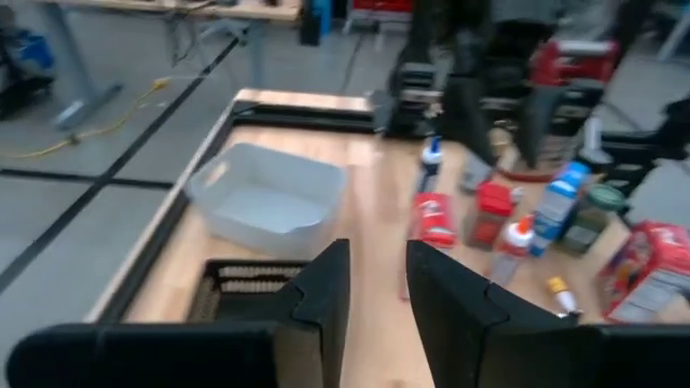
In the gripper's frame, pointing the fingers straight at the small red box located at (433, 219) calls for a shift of 8.2 centimetres right and 9.6 centimetres down.
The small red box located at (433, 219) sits 37.8 centimetres from the camera.
